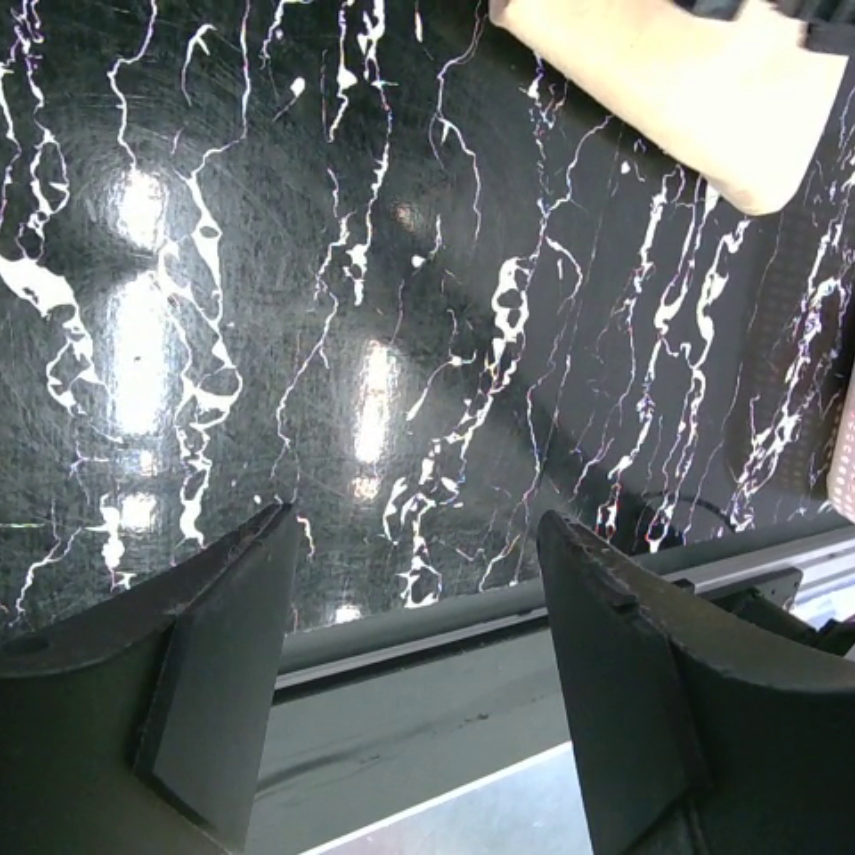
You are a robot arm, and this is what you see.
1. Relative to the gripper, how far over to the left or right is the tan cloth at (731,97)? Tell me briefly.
Probably 154 millimetres right.
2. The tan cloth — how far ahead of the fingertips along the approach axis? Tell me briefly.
Roughly 273 millimetres.
